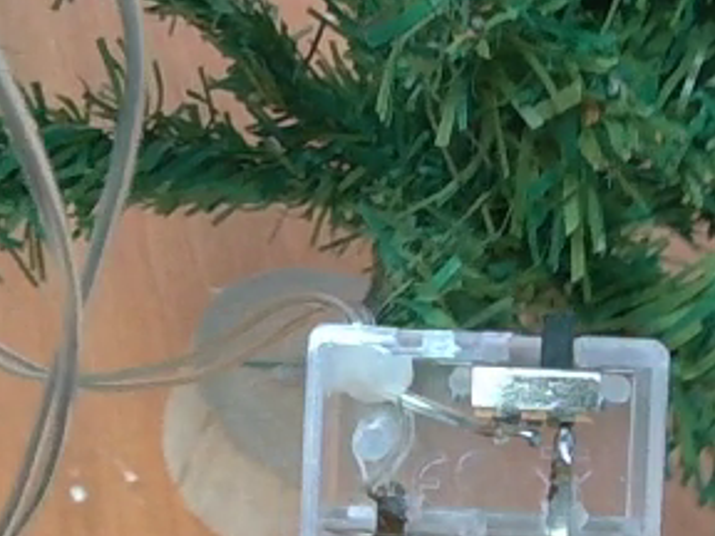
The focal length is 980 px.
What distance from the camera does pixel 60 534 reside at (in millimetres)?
313

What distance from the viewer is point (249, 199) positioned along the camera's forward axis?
235 millimetres

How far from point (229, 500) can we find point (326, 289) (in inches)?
4.55

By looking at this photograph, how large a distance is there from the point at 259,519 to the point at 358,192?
14.6 cm

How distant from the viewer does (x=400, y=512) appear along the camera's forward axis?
3.41 inches

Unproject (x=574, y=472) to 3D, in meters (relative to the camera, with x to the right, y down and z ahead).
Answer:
(0.020, 0.019, 0.086)

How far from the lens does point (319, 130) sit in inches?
9.42

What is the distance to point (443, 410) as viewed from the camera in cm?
8.8

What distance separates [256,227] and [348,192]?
20.1 cm

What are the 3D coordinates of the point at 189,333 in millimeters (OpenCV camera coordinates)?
(-64, 26, 384)

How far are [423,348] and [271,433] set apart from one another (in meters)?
0.267

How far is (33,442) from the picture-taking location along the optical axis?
1.065 feet

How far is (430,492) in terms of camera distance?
8.7 centimetres

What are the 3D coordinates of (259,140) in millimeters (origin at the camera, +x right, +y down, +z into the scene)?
(-22, -29, 237)

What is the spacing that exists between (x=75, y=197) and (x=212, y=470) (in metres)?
0.153

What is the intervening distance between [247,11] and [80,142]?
70 mm

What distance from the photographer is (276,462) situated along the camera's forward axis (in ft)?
1.125

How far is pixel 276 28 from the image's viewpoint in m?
0.255
